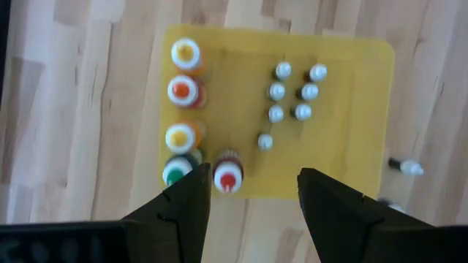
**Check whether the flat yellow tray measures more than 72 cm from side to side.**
no

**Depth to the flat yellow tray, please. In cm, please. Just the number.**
33.7

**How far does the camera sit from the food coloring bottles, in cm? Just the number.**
22.0

